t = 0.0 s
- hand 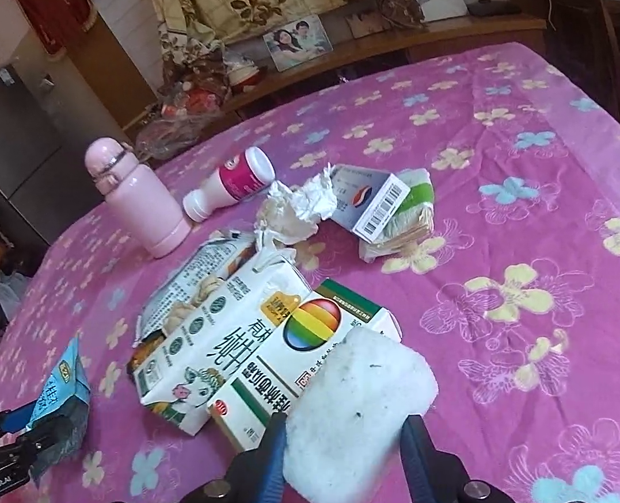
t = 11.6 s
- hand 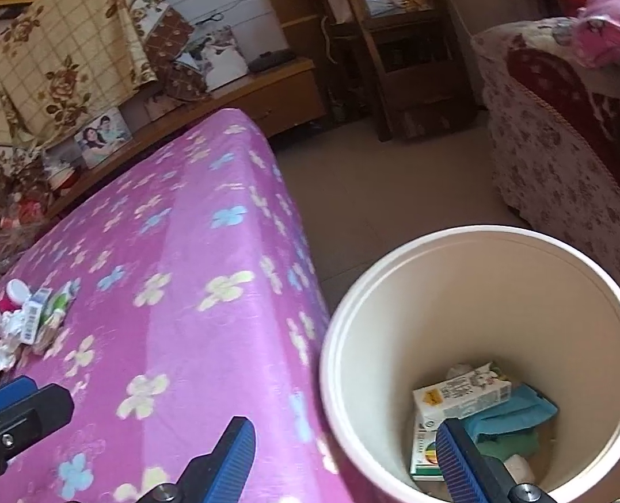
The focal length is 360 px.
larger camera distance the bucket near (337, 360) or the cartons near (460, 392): The cartons.
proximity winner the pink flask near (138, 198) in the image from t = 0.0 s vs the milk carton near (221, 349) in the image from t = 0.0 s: The milk carton.
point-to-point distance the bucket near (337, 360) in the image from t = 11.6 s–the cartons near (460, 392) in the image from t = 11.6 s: 8.1 inches.
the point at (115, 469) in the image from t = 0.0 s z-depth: 8.2 inches.
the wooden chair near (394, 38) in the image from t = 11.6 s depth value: 44.7 inches.
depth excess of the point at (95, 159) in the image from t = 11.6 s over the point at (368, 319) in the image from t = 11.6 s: 42.0 inches.
